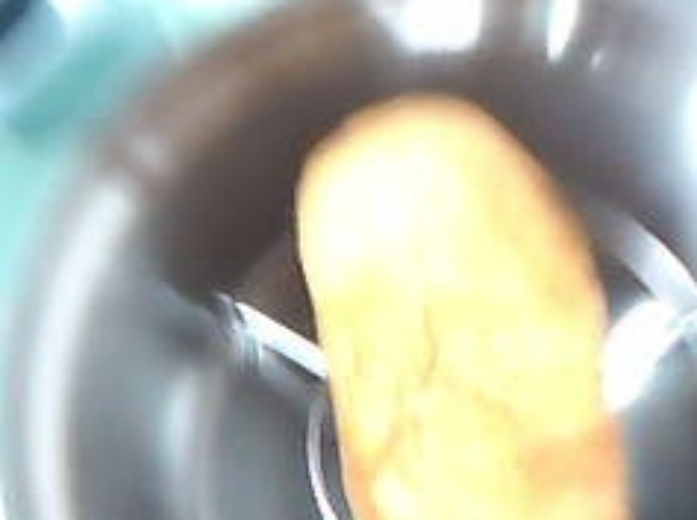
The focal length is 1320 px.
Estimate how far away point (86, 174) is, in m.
0.217
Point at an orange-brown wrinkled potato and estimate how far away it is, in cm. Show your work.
Location: (457, 301)
Edge pixels: (330, 387), (603, 331)
Size in pixels = √((603 - 330)² + (387 - 331)²) = 279 px
Actual size ≈ 4.7 cm
Distance from the camera = focal length × actual size / size in pixels = 1320 × 4.7 / 279 = 22.2 cm
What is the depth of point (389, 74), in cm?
23.9
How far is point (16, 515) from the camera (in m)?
0.210
